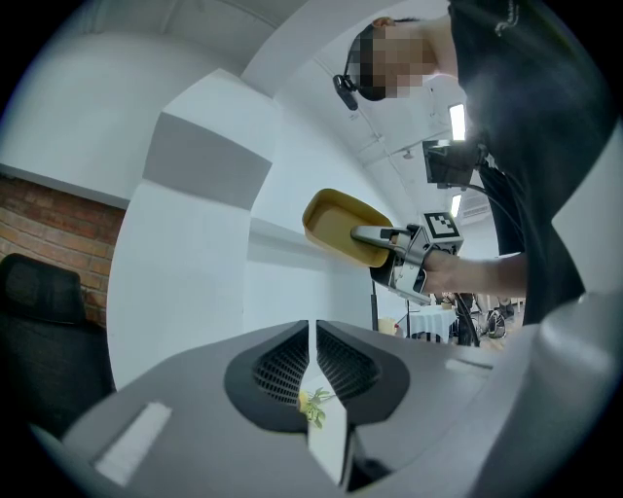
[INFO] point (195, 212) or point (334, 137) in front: point (195, 212)
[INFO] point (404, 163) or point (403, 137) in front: point (403, 137)
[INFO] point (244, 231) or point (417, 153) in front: point (244, 231)
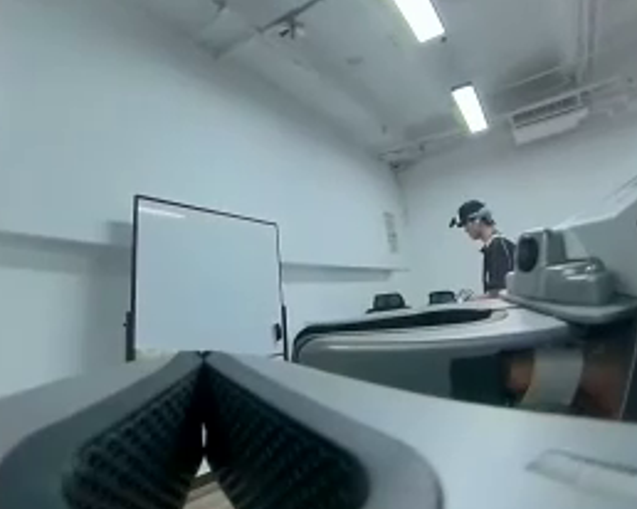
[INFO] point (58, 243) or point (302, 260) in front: point (58, 243)
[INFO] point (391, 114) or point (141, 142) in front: point (141, 142)
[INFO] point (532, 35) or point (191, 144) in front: point (191, 144)
